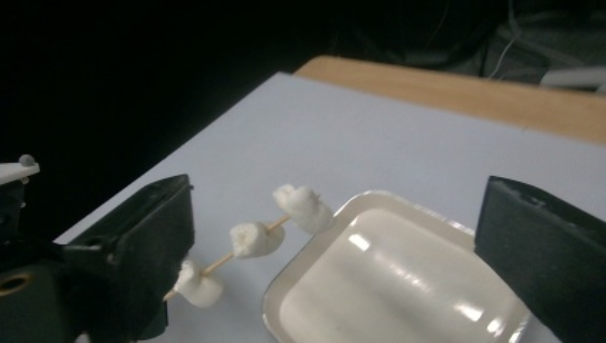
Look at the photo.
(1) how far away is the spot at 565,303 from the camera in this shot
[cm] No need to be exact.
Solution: That's 6 cm.
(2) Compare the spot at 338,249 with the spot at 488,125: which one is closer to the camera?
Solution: The nearer one is the spot at 338,249.
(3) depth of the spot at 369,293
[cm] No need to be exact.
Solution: 24 cm from the camera.
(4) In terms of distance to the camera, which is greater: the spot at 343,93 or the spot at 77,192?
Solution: The spot at 77,192, by depth.
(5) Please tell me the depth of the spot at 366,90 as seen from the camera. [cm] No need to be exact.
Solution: Approximately 46 cm.
